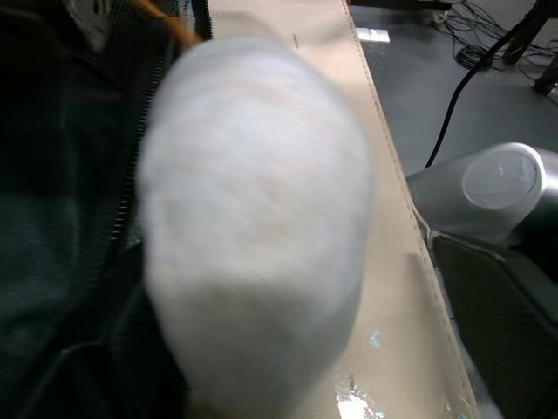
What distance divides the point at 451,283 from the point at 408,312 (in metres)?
0.020

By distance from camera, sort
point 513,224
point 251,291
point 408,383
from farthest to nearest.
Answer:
point 513,224 > point 408,383 > point 251,291

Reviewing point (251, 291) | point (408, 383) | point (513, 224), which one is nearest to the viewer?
point (251, 291)

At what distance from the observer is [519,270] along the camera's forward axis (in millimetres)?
71

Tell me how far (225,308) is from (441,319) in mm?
77

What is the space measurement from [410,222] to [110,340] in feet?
0.321

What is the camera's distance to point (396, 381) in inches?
3.76

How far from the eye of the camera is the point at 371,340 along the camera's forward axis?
10.0cm

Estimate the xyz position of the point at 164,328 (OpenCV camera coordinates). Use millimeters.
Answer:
(-21, 22, 62)

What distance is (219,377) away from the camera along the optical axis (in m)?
0.063

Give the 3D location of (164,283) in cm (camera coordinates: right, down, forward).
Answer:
(-2.0, 1.3, 6.0)

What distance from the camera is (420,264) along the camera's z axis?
0.368ft

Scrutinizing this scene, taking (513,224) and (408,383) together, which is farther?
(513,224)

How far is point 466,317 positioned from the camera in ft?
0.280

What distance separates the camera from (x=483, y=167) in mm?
303

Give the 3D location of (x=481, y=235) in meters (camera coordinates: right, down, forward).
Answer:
(0.179, 0.024, 0.304)

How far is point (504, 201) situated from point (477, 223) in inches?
1.20

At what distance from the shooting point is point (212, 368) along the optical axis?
0.205 ft

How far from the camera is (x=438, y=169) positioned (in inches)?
13.93

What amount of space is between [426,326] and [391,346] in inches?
0.53

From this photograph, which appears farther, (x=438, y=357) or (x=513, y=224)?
(x=513, y=224)

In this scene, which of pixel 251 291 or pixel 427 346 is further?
pixel 427 346
